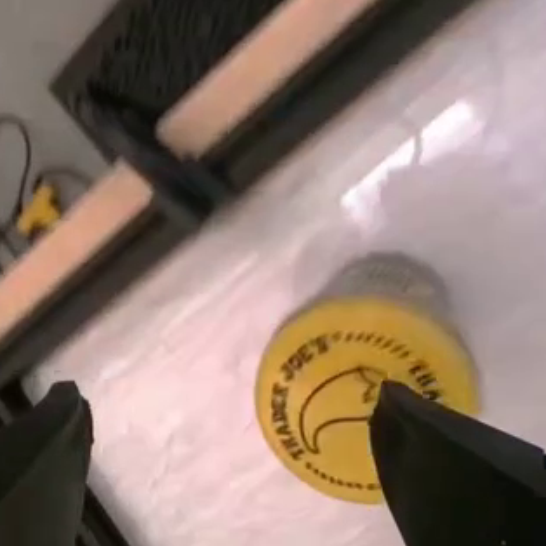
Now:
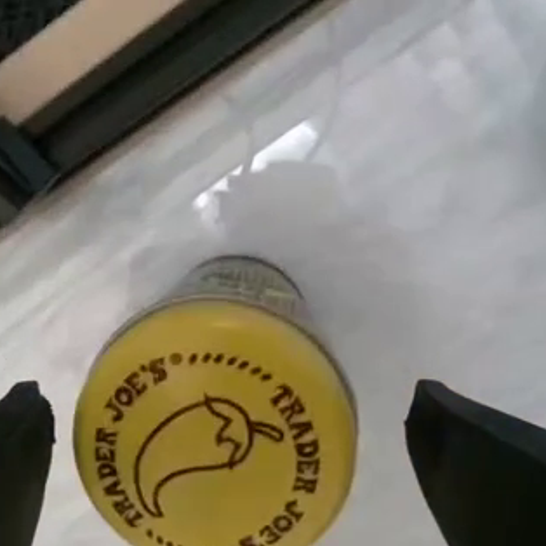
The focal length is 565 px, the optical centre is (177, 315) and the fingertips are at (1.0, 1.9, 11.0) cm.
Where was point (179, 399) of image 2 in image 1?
[338, 366]
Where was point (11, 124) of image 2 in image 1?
[195, 154]
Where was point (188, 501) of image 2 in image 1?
[340, 443]
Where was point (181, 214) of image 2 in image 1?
[342, 214]
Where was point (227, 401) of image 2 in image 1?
[374, 370]
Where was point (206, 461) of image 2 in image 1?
[355, 414]
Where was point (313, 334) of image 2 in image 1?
[445, 320]
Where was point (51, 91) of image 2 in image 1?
[227, 119]
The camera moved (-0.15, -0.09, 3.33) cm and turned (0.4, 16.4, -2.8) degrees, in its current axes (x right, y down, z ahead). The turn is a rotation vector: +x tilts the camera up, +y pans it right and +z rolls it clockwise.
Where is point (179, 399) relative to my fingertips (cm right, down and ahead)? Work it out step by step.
Match in image 1: (338, 366)
Lens distortion: small
With the camera's turn undone = (338, 366) rotated by (-0.4, -16.4, 2.8) degrees = (170, 372)
Disparity in y = 372 − 399 = -27 px
Pixels from centre = 372 − 315 = 57 px
Depth = (focal length × move down − pixels from centre × move ahead) / disparity = (565 × (-0.09) − 57 × 3.33) / (-27) = (-50.85 − 189.81) / (-27) = -240.66 / (-27) = 8.9 cm
Right of the camera = (x − centre x) × depth / focal length = (179 − 177) × 8.9 / 565 = 0.0 cm
Down from the camera = (y − centre y) × depth / focal length = (399 − 315) × 8.9 / 565 = 1.3 cm
Offset = (right, down, depth) − fingertips = (0.0, 1.3, 8.9) − (1.0, 1.9, 11.0) = (-1.0, -0.6, -2.1) cm
If I closed now, would that point be between the fingertips? maybe
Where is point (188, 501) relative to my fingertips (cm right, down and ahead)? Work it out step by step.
Match in image 1: (340, 443)
Lens distortion: small
With the camera's turn undone = (340, 443) rotated by (-0.4, -16.4, 2.8) degrees = (168, 446)
Disparity in y = 446 − 501 = -55 px
Pixels from centre = 446 − 315 = 131 px
Depth = (focal length × move down − pixels from centre × move ahead) / disparity = (565 × (-0.09) − 131 × 3.33) / (-55) = (-50.85 − 436.23) / (-55) = -487.08 / (-55) = 8.9 cm
Right of the camera = (x − centre x) × depth / focal length = (188 − 177) × 8.9 / 565 = 0.2 cm
Down from the camera = (y − centre y) × depth / focal length = (501 − 315) × 8.9 / 565 = 2.9 cm
Offset = (right, down, depth) − fingertips = (0.2, 2.9, 8.9) − (1.0, 1.9, 11.0) = (-0.8, 1.0, -2.1) cm
If I closed now, would that point be between the fingertips? yes
